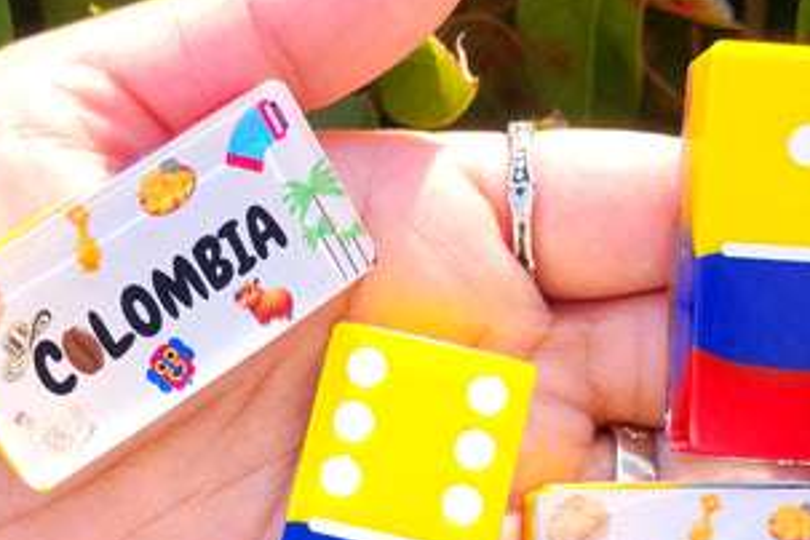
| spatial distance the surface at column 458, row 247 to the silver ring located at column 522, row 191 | 12 millimeters |
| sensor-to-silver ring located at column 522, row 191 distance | 280 millimeters |
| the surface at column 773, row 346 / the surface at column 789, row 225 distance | 16 millimeters |
